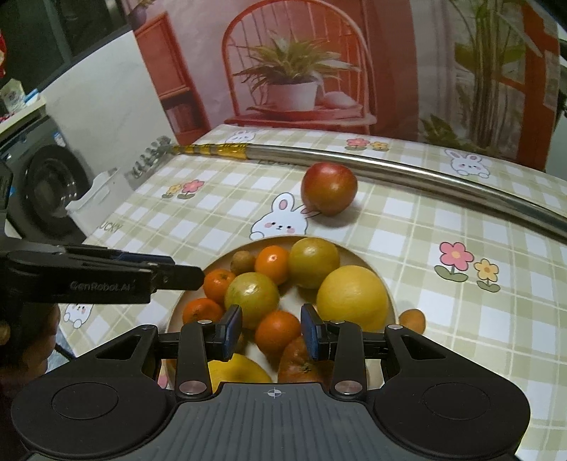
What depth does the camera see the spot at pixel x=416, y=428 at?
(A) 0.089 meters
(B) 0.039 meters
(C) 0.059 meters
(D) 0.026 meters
(B) 0.039 meters
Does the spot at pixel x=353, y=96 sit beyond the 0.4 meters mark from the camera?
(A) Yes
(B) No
(A) Yes
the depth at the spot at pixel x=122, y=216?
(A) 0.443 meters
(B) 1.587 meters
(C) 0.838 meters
(A) 0.443 meters
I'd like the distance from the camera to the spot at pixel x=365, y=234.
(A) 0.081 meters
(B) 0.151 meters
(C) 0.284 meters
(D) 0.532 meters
(C) 0.284 meters
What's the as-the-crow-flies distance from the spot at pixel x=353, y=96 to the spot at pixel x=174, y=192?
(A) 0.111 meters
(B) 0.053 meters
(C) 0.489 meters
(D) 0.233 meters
(C) 0.489 meters
